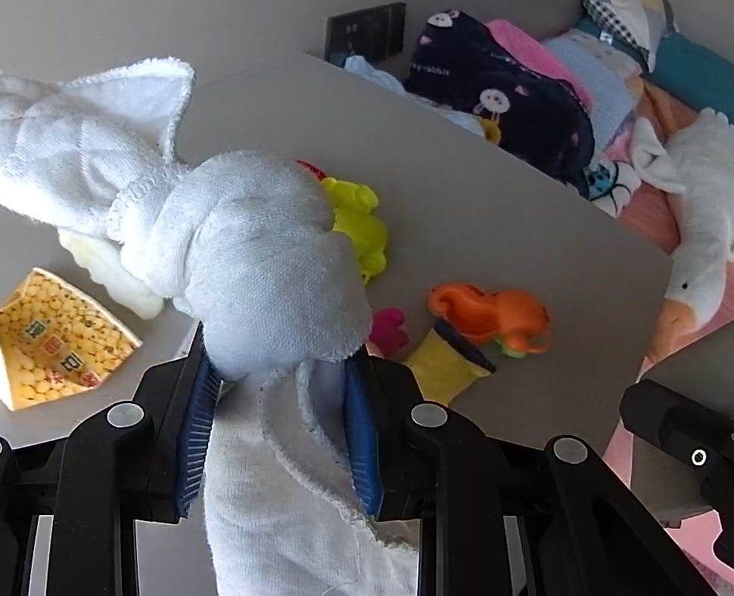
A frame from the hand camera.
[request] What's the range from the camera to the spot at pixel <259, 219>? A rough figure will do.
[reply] 0.09 m.
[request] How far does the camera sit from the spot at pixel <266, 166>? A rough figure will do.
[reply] 0.10 m.
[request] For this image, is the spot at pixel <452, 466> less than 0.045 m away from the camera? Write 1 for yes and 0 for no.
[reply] 0
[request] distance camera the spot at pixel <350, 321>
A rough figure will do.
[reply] 0.10 m.
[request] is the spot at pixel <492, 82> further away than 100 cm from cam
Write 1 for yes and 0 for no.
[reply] 0
